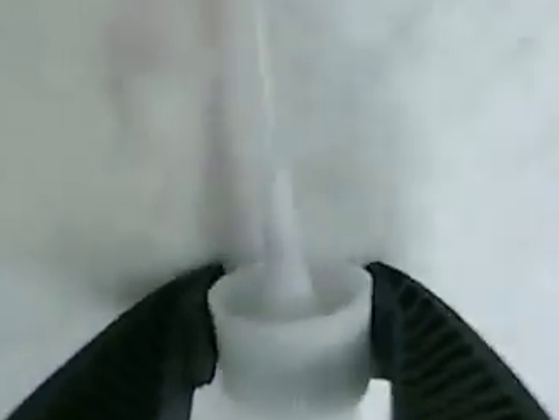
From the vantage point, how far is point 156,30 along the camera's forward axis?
0.12m

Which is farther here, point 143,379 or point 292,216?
point 292,216

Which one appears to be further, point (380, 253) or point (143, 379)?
point (380, 253)

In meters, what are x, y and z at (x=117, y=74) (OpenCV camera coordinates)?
(-0.026, -0.022, 0.125)

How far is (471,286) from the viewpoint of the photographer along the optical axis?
0.476ft

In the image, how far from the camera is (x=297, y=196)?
13.5cm

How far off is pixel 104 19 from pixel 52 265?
4.5cm

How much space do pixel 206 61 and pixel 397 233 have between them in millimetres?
47

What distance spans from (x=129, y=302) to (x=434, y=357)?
5.9cm

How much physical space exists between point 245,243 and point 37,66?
4.6 cm

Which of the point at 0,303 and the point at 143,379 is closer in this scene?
the point at 143,379

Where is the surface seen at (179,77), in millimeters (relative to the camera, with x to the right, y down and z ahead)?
(-16, -22, 125)

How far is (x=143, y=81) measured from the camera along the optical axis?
12.5cm

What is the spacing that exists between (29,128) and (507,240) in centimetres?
8.8

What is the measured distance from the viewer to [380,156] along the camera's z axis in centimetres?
13.3

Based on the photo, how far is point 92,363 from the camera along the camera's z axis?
109 millimetres

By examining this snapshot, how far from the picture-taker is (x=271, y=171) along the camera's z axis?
0.436 feet

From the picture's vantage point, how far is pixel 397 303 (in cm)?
12.3

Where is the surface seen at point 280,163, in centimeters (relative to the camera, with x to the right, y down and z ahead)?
(0.0, -0.8, 13.2)

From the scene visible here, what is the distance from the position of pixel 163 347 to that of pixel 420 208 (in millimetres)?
54

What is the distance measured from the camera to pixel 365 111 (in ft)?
0.43
